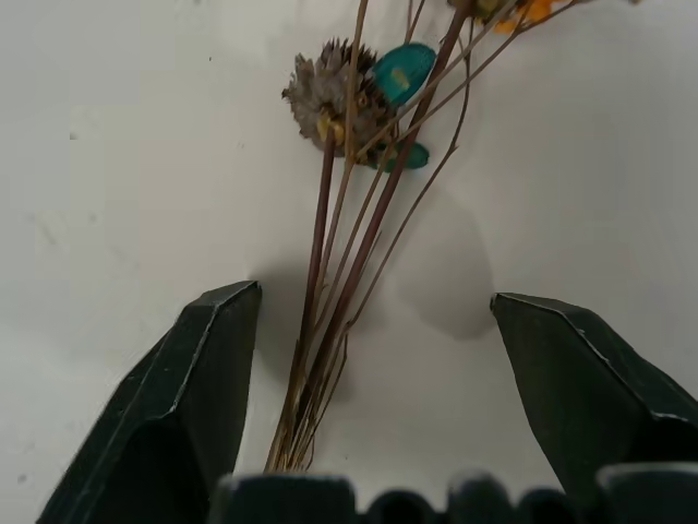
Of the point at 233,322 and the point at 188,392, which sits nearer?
the point at 188,392

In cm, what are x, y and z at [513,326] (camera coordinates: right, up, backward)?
(3.7, -1.5, -9.5)

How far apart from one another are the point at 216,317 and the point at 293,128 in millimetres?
58

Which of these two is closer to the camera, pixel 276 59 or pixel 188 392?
pixel 188 392

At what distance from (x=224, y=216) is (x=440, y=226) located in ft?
0.18

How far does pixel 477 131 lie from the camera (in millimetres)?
112

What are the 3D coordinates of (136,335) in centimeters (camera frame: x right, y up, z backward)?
(-5.1, -1.8, -10.5)

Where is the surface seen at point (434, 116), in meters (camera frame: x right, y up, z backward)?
(0.024, 0.038, -0.112)

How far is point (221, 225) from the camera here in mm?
108

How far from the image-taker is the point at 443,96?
112 mm

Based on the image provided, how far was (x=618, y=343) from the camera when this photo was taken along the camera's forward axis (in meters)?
0.07

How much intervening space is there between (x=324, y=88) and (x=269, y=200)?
0.03 metres

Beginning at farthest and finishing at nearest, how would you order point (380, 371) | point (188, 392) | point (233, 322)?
point (380, 371), point (233, 322), point (188, 392)

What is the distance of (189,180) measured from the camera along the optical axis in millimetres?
108

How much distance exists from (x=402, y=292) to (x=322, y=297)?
0.81 inches

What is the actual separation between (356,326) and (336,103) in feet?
0.18

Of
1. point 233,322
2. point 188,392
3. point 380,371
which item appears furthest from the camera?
point 380,371

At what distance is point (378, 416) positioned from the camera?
107 mm

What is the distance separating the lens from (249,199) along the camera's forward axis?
0.11m

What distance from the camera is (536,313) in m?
0.09

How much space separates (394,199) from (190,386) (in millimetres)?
69

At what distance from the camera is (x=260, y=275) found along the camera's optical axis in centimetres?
10.7
